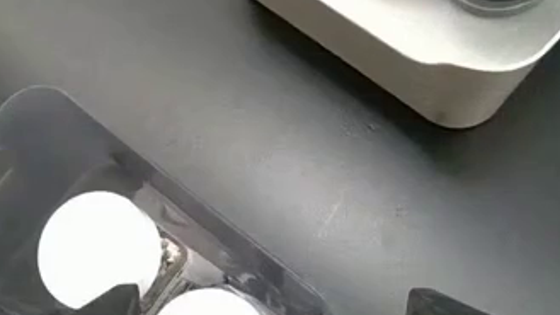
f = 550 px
Give the 3D distance separating the surface at x=126, y=101 and the surface at x=482, y=247. In cm, please. Answer: 22.3 cm
From the camera's point of view, is the surface at x=482, y=247 or the surface at x=70, y=19 farther away? Answer: The surface at x=70, y=19
how much deeper in the frame is the surface at x=300, y=91 than the surface at x=172, y=280
In cm, please. Answer: 10.6 cm
How far from the camera would you say the surface at x=28, y=309 is in cm? Answer: 30.4 cm
Find the depth of the surface at x=485, y=0. In cm, please. Answer: 31.1 cm
What's the distance between the surface at x=300, y=91 and the surface at x=172, y=280 in cm? Answer: 15.0 cm
